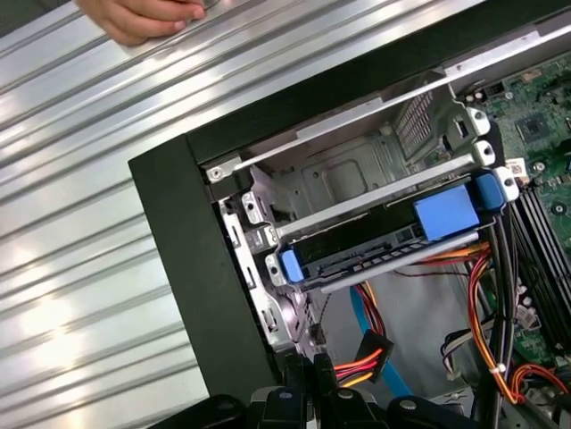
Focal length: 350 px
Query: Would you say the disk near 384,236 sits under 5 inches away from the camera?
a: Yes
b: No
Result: b
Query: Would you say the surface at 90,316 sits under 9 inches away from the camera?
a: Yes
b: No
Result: b
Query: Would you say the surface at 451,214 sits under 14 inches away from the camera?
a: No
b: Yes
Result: b
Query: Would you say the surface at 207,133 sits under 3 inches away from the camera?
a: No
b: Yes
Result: a
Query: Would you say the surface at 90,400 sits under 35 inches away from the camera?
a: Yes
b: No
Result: a
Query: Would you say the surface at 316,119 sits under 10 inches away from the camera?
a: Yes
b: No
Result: a
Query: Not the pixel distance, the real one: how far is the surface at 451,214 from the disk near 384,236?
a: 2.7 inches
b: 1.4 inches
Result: b
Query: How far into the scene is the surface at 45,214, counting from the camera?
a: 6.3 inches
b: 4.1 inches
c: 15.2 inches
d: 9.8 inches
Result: c
